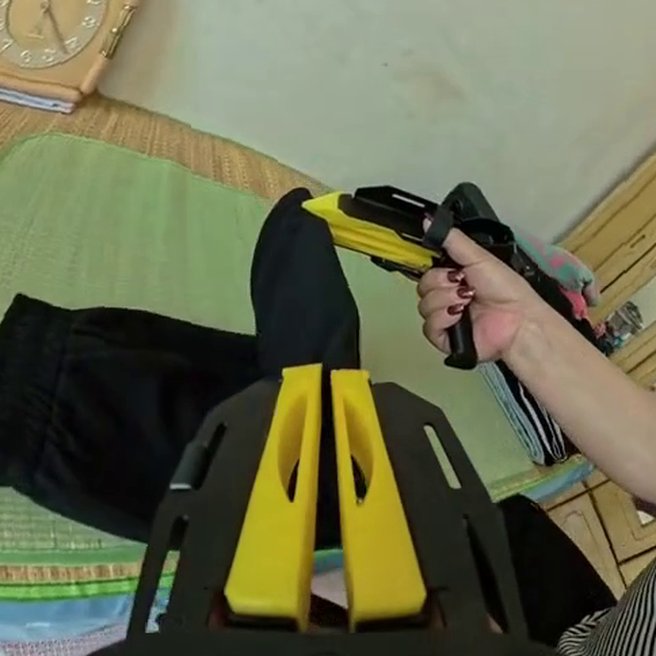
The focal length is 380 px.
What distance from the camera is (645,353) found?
1.34 metres

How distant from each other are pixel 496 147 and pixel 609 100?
0.57 metres

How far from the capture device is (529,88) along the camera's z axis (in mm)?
1080

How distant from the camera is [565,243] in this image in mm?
1653

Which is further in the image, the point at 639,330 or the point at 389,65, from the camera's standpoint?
the point at 639,330

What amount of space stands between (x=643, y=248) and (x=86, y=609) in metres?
2.07

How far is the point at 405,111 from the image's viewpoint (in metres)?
1.09

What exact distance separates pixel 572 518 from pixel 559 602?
4.365 ft

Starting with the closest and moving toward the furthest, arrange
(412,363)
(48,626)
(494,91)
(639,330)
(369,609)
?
(369,609) → (48,626) → (412,363) → (494,91) → (639,330)

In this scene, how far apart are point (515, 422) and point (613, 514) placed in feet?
3.32

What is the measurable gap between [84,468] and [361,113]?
3.755ft

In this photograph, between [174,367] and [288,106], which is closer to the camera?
[174,367]

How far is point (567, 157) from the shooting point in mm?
1346

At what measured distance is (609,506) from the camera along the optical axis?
130.0 centimetres

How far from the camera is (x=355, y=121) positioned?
42.74 inches

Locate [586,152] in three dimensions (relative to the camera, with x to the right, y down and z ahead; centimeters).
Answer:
(108.2, -78.1, 133.5)

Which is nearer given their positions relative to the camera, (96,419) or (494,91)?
(96,419)

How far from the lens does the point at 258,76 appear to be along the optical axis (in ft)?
2.96

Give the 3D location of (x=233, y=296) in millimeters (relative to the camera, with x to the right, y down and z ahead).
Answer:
(-153, -54, 615)

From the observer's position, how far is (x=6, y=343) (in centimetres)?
29.0

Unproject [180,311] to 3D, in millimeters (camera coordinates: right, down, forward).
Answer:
(-209, -28, 524)

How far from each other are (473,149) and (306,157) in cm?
59.7

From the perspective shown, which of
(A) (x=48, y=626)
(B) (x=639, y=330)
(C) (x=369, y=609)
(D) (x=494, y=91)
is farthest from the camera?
(B) (x=639, y=330)
